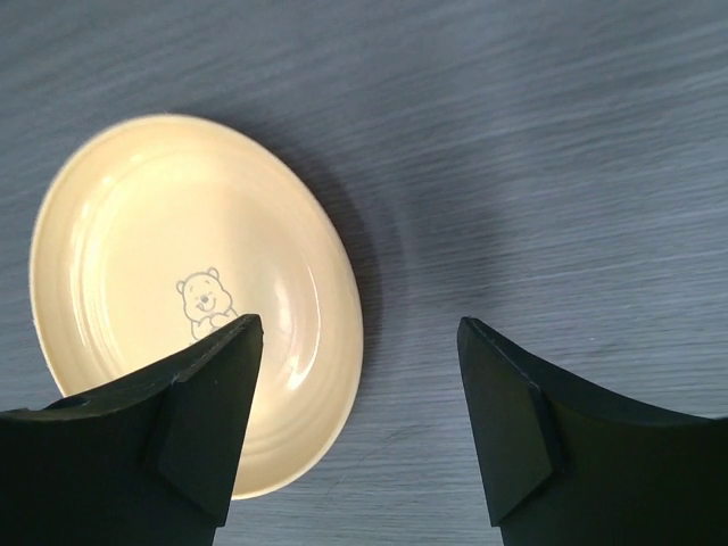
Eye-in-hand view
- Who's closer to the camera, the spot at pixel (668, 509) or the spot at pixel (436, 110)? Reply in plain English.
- Should be the spot at pixel (668, 509).
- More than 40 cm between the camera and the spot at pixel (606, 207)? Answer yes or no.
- no
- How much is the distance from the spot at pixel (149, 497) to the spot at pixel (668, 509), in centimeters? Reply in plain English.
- I get 7.7 cm.
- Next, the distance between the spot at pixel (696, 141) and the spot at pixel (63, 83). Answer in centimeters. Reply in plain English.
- About 31.6 cm.
